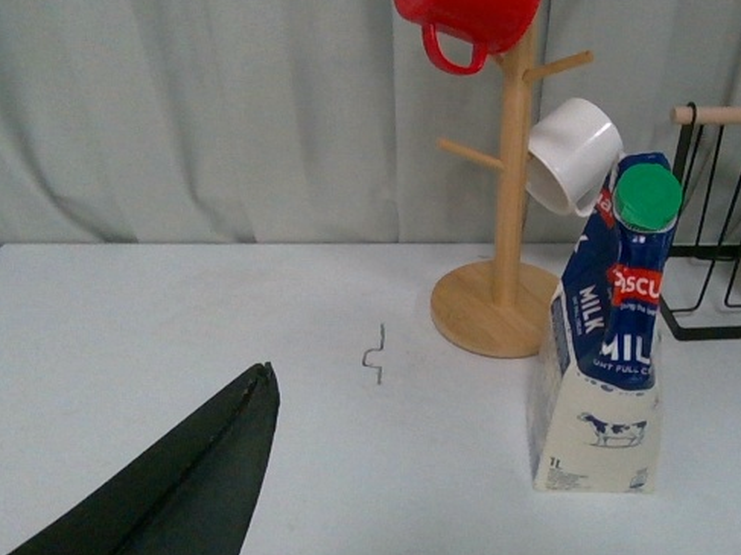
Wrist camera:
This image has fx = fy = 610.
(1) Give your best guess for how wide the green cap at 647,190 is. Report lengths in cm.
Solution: About 2.9 cm.
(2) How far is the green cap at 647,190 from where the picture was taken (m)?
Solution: About 0.276 m.
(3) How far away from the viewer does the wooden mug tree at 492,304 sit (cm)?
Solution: About 51.7 cm.
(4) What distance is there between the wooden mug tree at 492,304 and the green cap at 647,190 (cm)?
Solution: About 25.9 cm.
